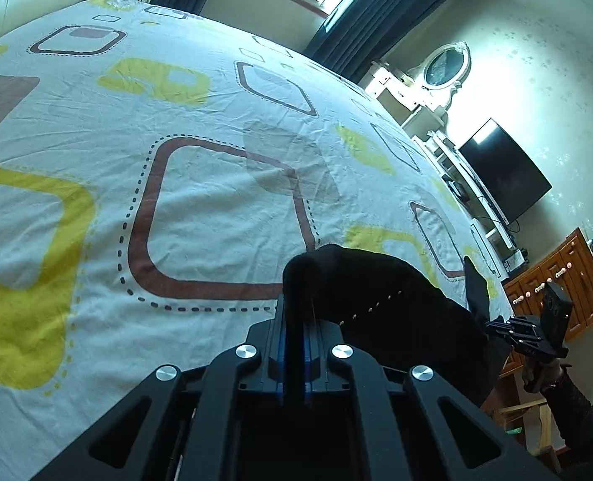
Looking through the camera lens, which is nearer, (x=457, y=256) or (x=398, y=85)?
(x=457, y=256)

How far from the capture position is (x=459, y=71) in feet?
6.501

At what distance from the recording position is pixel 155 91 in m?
0.330

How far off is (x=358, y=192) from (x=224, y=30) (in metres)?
1.008

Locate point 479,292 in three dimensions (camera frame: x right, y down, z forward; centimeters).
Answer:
(49.4, 14.2, 55.9)

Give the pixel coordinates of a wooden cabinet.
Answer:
(559, 284)

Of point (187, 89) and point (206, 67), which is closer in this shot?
point (187, 89)

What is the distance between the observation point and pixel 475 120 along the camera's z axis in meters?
1.927

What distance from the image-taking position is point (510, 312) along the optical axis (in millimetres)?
752

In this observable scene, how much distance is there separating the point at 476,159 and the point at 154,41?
2374mm

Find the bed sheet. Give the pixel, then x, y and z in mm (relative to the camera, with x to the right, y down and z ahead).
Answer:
(170, 201), at (-130, -40, 241)

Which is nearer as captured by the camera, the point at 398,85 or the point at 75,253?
the point at 75,253

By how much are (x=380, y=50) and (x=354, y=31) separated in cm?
47.8

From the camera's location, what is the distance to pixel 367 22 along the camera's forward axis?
85.44 inches

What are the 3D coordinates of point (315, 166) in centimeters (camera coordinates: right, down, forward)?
(3.3, -13.1, 44.6)

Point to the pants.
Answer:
(379, 301)

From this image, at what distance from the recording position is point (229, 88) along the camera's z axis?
0.464 metres

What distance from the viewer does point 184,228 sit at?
0.235m

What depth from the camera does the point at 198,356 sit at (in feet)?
0.574

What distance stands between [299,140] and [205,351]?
1.382ft

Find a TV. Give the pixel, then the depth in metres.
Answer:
(504,172), 1.533 metres
